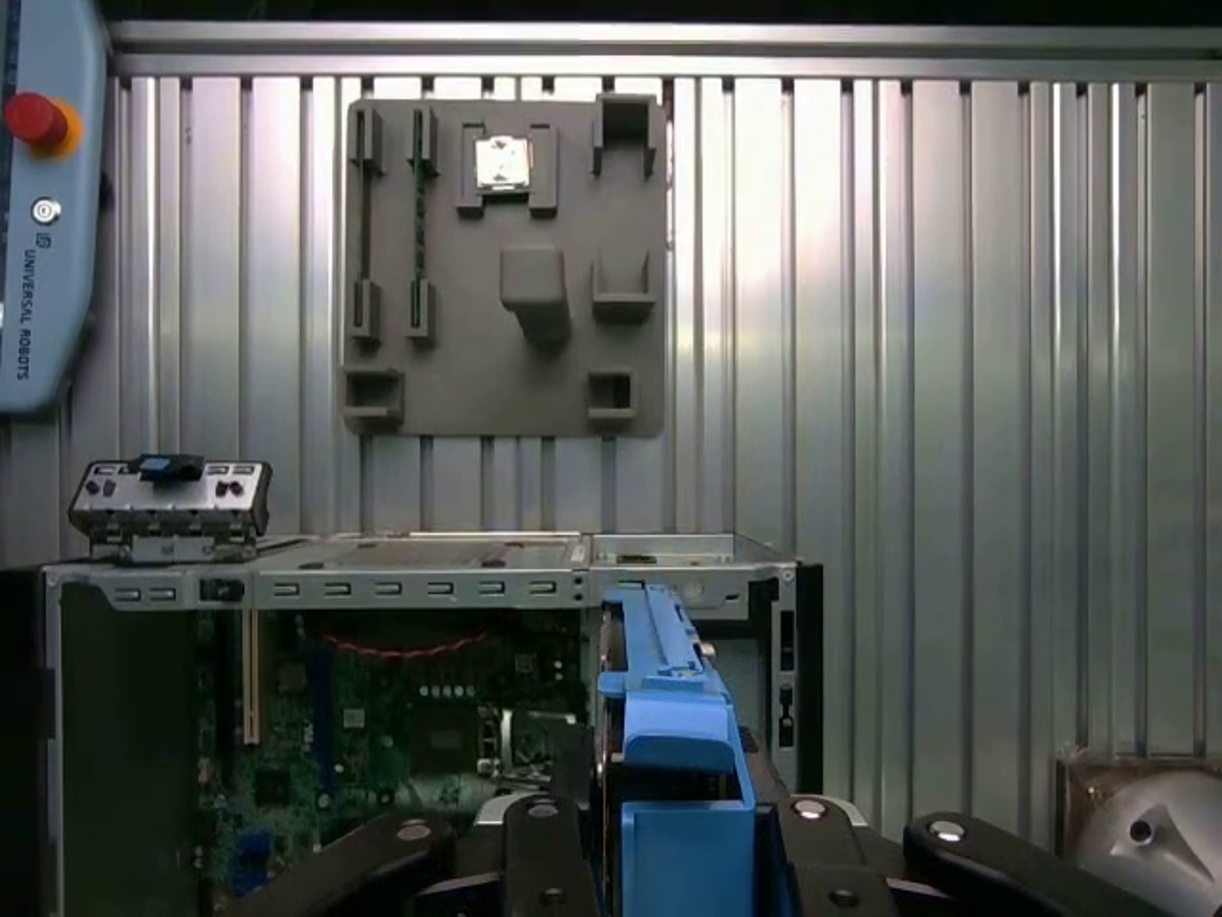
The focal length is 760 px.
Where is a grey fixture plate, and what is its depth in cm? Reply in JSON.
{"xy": [505, 266], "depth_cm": 34.9}
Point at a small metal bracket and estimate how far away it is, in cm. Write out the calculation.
Location: (172, 501)
Endpoints: (69, 510), (266, 510)
Size in pixels = 266 − 69 = 197 px
Physical size ≈ 9.1 cm
Distance from the camera = focal length × physical size ÷ size in pixels = 760 × 9.1 ÷ 197 = 35.1 cm
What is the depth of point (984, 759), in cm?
49.8
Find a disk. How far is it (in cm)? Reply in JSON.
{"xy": [669, 736], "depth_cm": 12.0}
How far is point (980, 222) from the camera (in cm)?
50.1
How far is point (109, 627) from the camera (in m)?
0.37
